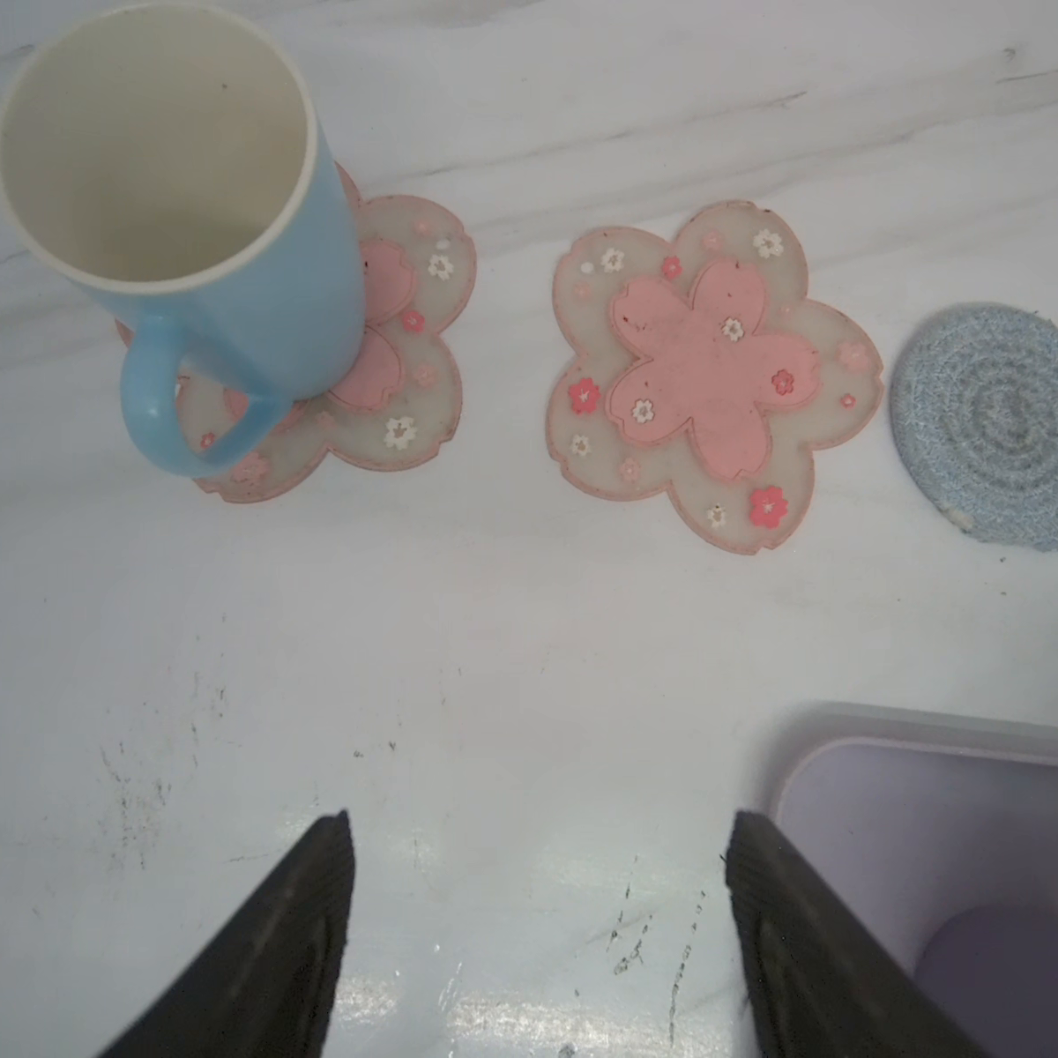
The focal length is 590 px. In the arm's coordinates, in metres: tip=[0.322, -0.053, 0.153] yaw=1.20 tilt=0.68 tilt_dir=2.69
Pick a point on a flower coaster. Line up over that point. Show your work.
Flower coaster: at (429, 384)
Where the gripper would land: (521, 732)
Offset right in the image ≈ -0.040 m
Offset up in the image ≈ 0.135 m
Image right, in the arm's axes = (cos(yaw), sin(yaw)) = (cos(1.20), sin(1.20)) = (0.362, 0.932)
Image up, in the arm's axes = (-sin(yaw), cos(yaw)) = (-0.932, 0.362)
Move = offset right · image right + offset up · image up = -0.040 · (0.362, 0.932) + 0.135 · (-0.932, 0.362) = (-0.140, 0.012) m
Goal = tip + move = (0.322, -0.053) + (-0.140, 0.012) = (0.182, -0.041) m
Distance to move = √((-0.140)² + 0.012²) = 0.141 m
Lined up before the move (within 0.02 m)? 0.141 ≥ 0.02, so no
